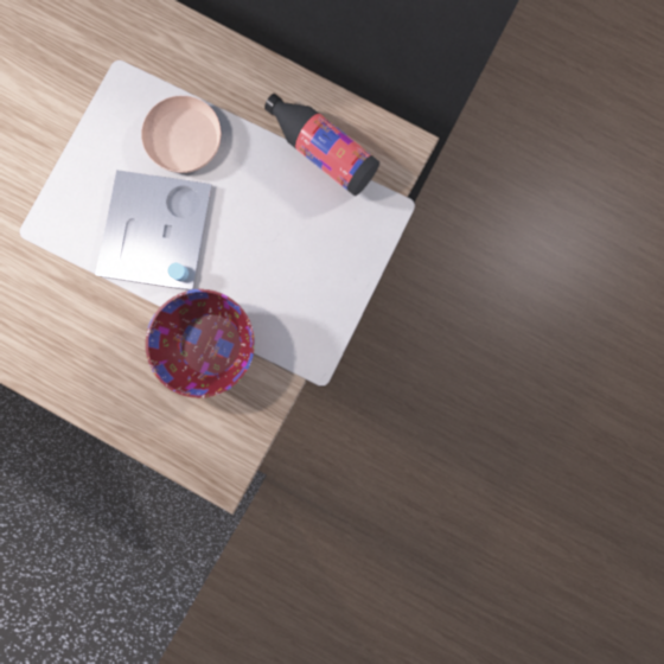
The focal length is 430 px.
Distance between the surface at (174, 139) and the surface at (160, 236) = 16.7cm
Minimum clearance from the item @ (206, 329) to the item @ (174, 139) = 20.4cm
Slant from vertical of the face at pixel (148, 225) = 90°
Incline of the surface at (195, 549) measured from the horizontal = 90°
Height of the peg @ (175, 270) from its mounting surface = 1.9cm
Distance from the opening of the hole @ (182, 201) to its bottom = 1.0cm
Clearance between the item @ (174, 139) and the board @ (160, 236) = 0.9cm
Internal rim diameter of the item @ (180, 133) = 12.5cm
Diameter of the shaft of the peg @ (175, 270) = 2.7cm
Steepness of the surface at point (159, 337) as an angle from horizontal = 67°
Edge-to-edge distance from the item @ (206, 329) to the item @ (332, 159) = 24.7cm
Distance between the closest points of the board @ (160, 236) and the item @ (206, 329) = 3.2cm
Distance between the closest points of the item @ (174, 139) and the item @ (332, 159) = 7.7cm
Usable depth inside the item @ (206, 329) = 5.7cm
